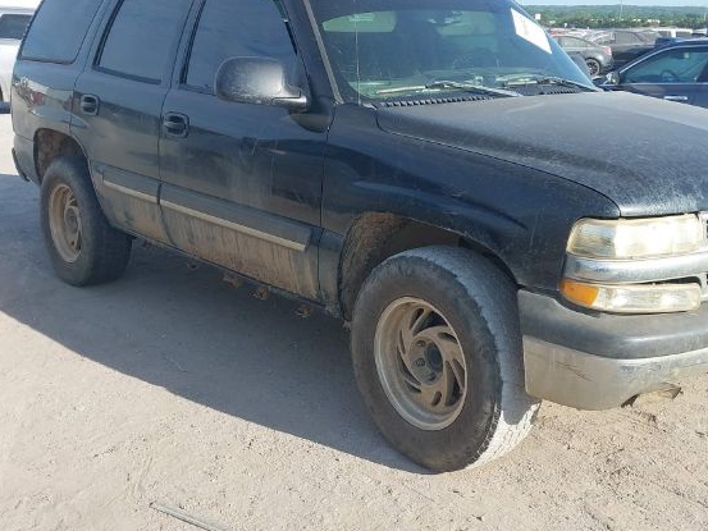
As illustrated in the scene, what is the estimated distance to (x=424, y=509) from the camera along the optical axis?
3254 mm

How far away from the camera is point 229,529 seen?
3.18 meters

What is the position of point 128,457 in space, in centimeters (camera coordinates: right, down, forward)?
(-91, 77, 369)

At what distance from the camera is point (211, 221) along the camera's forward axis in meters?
4.43

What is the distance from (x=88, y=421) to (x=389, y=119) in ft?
6.14

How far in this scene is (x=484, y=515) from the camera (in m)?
3.20

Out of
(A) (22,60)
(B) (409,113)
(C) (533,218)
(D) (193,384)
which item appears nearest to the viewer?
(C) (533,218)

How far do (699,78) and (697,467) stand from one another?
6.25 m

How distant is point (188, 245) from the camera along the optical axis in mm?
4721

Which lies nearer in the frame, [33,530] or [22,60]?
[33,530]

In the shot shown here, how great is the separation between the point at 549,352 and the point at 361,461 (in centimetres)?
101

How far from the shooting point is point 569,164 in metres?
3.08

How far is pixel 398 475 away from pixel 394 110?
1485 mm

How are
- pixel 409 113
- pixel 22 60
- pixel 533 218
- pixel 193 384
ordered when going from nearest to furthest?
pixel 533 218 < pixel 409 113 < pixel 193 384 < pixel 22 60

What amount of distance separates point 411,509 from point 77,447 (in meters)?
1.46

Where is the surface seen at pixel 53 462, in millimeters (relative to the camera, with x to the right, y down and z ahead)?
(-1196, 783, 3674)

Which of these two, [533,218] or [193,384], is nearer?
[533,218]

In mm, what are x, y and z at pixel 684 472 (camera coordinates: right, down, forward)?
(1297, 815, 3425)

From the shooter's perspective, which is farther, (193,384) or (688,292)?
(193,384)

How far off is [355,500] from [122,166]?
2614 millimetres

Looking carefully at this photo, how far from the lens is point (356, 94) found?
3.81 meters

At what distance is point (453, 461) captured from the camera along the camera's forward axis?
3379mm

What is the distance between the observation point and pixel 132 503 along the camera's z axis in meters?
3.37
